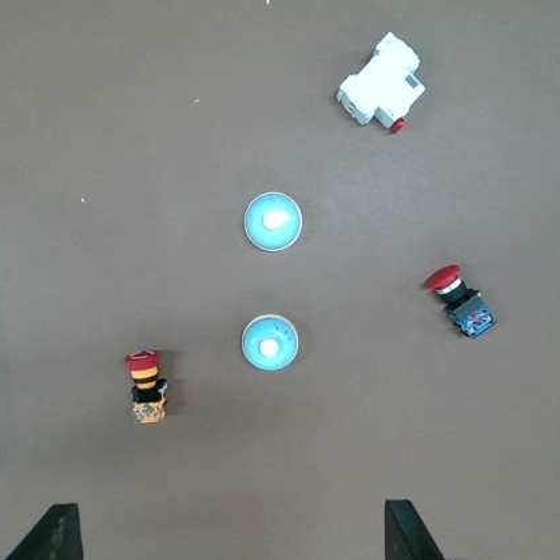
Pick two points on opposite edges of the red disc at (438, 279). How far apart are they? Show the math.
Actual span: about 3.6 cm
Edges: (427, 285), (459, 270)
Apparent span = sqrt((459 - 427)^2 + (285 - 270)^2) = 35 px
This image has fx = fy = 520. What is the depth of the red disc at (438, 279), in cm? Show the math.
Depth = focal length * actual span / apparent span = 520 * 3.6 / 35 = 53.5 cm
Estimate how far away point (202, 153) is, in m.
0.57
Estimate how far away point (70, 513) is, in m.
0.15
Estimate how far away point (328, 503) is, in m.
0.62
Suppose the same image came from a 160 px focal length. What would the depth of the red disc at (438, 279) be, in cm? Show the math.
Depth = focal length * actual span / apparent span = 160 * 3.6 / 35 = 16.5 cm
